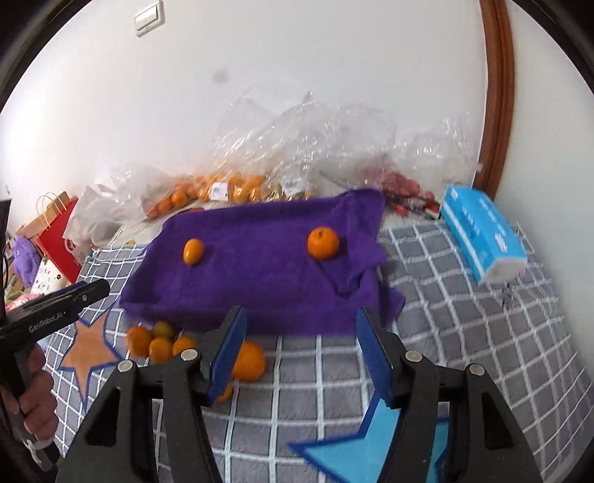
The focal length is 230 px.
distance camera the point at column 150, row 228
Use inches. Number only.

17.1

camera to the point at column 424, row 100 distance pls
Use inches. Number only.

14.4

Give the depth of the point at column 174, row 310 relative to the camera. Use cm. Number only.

23.2

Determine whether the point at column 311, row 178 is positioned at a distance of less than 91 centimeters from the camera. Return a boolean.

True

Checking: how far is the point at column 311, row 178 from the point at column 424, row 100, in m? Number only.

0.325

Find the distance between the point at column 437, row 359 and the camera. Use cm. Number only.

18.2

